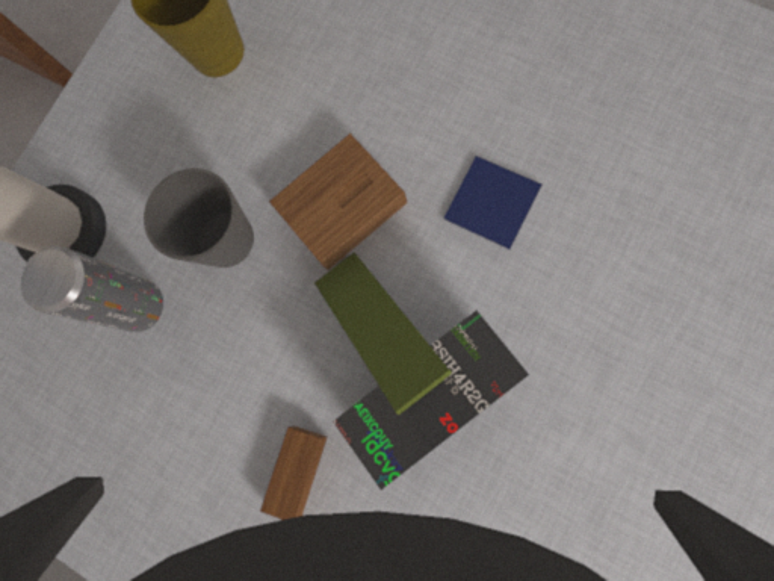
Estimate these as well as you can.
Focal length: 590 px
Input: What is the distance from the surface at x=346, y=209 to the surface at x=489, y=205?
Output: 0.13 m
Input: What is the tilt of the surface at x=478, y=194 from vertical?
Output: 90 degrees
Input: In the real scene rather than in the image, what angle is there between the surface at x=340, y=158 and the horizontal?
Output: 0 degrees
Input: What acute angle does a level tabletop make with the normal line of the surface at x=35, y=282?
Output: 90 degrees
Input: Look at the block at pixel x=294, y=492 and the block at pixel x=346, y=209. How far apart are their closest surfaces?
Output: 0.15 m
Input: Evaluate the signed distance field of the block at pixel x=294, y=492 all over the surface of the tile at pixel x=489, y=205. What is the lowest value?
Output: 0.23 m
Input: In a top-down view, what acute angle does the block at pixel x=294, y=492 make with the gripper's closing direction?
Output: 74 degrees
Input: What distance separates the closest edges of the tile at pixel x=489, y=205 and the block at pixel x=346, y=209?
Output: 0.04 m
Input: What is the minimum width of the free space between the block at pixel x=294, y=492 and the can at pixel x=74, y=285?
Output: 0.17 m
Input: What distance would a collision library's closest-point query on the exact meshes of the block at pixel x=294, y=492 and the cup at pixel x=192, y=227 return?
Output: 0.16 m
